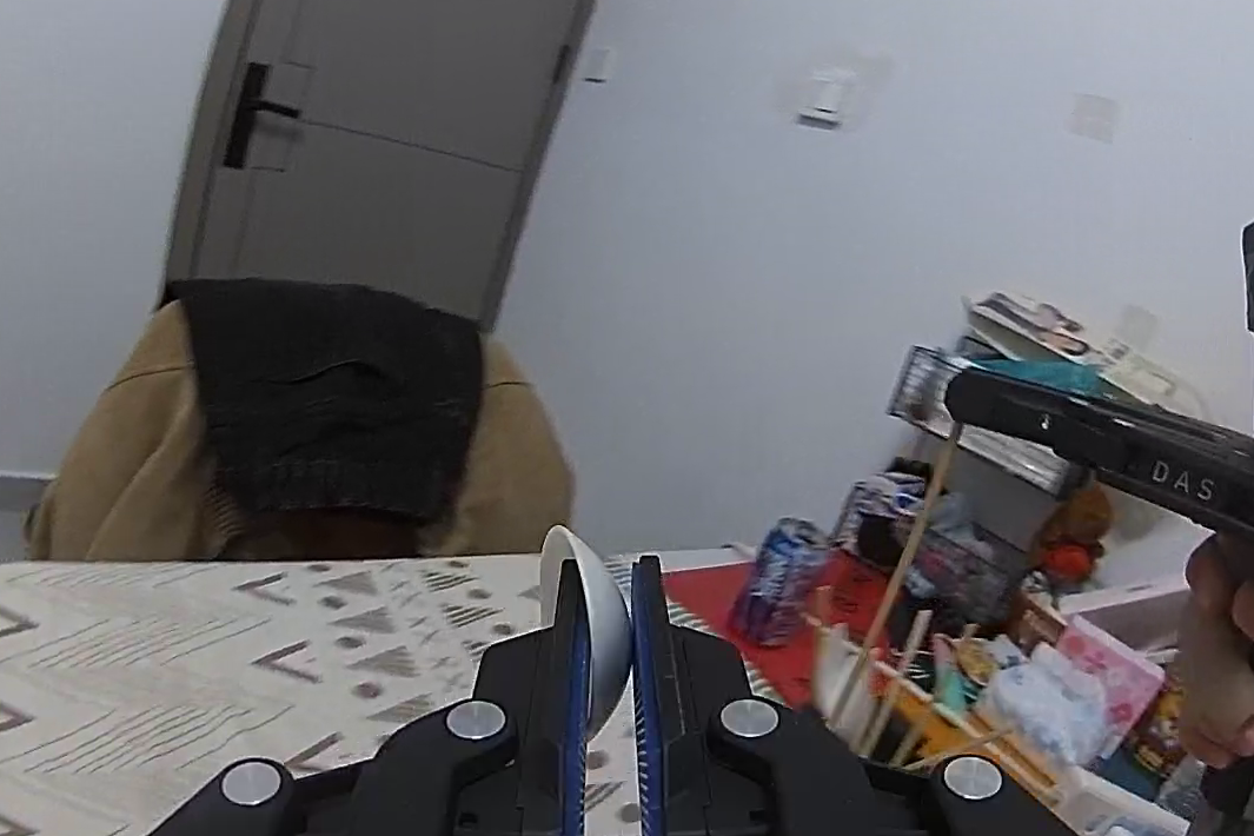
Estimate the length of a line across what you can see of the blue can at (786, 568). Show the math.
Real span ≈ 12.4 cm
Edges: (753, 642), (808, 520)
Span in pixels = √((808 - 753)² + (642 - 520)²) = 134 px
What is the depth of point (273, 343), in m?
0.599
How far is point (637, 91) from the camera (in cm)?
155.7
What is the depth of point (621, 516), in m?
1.516
